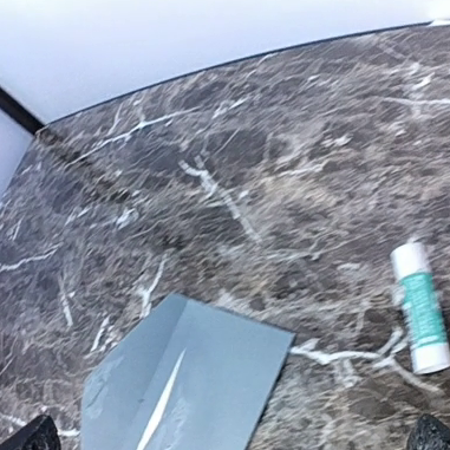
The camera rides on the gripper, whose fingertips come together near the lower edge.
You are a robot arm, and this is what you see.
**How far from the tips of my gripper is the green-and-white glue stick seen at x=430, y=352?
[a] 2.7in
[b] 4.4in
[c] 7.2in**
[c] 7.2in

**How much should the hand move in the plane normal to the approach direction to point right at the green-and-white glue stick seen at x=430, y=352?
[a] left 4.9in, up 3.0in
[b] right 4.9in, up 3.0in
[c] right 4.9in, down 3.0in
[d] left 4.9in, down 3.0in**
[c] right 4.9in, down 3.0in

